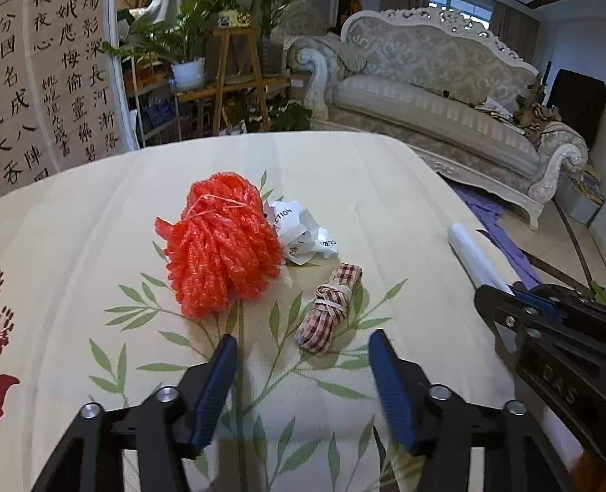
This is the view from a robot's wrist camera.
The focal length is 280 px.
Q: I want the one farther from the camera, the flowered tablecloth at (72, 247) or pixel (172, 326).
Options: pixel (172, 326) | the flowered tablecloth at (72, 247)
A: the flowered tablecloth at (72, 247)
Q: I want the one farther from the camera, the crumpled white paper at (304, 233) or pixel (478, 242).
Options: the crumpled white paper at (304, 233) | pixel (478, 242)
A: pixel (478, 242)
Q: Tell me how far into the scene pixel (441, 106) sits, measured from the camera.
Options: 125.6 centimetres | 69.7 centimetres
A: 125.6 centimetres
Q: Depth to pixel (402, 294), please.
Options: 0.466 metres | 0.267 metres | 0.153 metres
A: 0.153 metres
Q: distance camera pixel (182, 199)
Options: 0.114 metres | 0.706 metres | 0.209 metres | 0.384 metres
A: 0.209 metres
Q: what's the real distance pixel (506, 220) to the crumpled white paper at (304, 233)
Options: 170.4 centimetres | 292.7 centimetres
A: 170.4 centimetres
